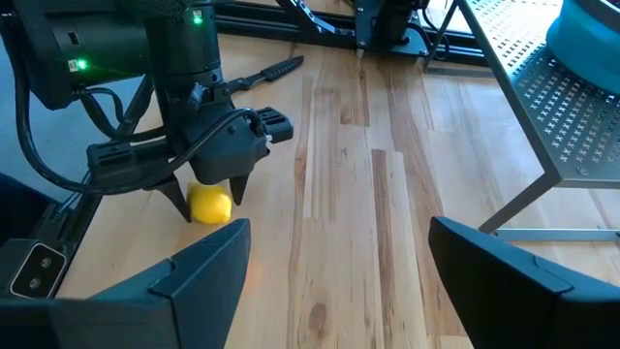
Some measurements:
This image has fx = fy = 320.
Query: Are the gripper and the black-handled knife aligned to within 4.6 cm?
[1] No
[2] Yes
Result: 1
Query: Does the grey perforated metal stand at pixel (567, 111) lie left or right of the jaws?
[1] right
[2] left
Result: 1
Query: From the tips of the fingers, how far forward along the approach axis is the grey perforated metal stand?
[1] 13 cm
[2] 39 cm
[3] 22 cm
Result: 3
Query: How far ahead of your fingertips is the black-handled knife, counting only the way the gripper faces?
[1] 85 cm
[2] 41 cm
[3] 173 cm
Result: 2
